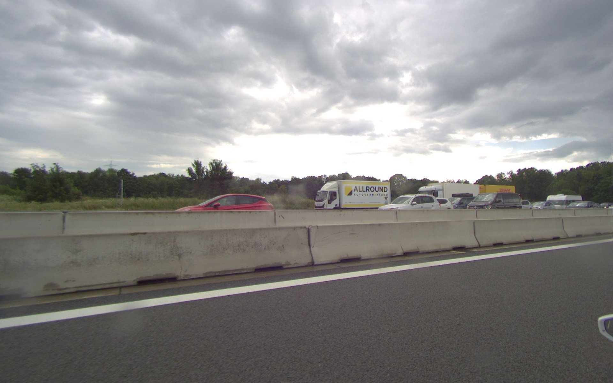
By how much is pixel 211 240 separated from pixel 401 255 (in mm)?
4608

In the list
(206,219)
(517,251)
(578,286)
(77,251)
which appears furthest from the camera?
(206,219)

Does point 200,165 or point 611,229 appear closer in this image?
point 611,229

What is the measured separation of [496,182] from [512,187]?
4439 mm

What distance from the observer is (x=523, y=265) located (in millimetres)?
6819

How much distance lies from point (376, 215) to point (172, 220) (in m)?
8.26

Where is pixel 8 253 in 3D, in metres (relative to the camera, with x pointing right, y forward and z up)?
(-4.18, 4.38, -0.80)

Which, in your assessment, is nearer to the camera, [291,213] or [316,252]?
[316,252]

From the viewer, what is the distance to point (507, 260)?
7215 mm

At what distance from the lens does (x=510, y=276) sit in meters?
5.91

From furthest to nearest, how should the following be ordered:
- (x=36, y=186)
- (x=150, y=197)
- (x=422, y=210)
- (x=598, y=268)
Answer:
(x=36, y=186) > (x=150, y=197) > (x=422, y=210) > (x=598, y=268)

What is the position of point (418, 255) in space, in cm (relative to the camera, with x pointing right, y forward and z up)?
(265, 758, -144)

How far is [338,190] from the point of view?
1183 inches

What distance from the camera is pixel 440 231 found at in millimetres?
9131

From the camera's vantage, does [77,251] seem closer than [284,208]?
Yes

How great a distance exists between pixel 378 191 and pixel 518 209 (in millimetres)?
13438

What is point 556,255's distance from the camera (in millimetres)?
8163

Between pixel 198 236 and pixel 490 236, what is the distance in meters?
9.18

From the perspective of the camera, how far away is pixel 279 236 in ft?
21.3

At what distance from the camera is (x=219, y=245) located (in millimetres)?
5900

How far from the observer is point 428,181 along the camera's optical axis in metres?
42.4

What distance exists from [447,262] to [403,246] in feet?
4.01

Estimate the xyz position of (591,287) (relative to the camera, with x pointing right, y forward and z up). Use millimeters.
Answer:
(4728, 5265, -1503)
